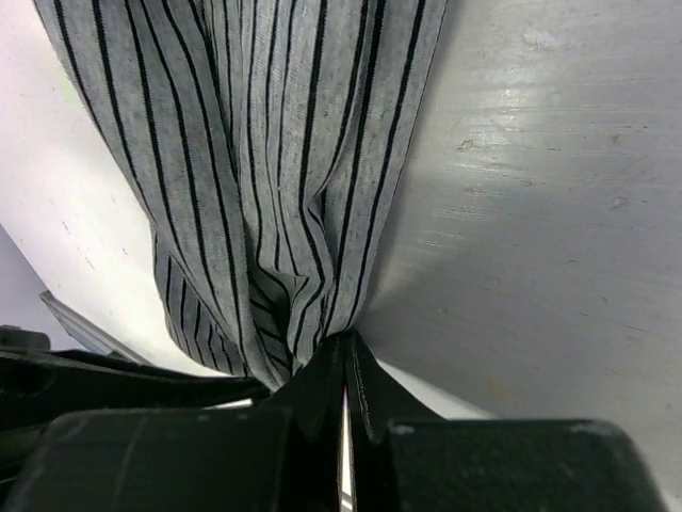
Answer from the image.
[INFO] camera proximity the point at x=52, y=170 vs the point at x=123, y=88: point at x=123, y=88
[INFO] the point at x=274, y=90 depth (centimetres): 8.3
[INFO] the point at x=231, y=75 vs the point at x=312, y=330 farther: point at x=312, y=330
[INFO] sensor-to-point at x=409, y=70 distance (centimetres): 7.9
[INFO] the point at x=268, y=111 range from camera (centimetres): 8.7
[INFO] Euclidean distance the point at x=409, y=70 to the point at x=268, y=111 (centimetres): 3.0
